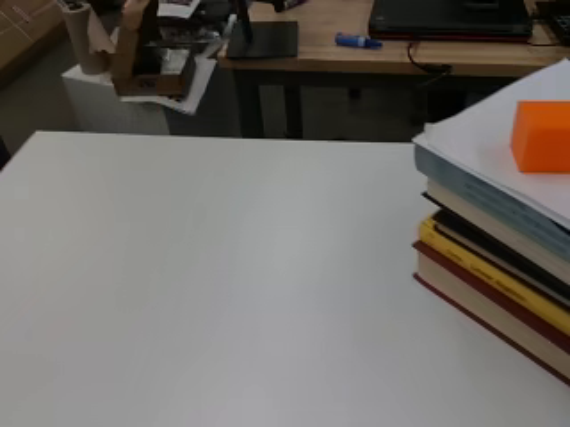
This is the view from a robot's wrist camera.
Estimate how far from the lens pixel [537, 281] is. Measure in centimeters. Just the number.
46.1
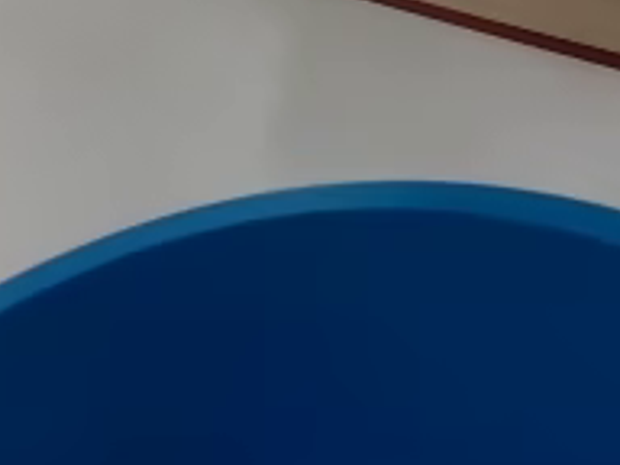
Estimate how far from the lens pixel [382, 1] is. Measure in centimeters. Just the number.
39.5
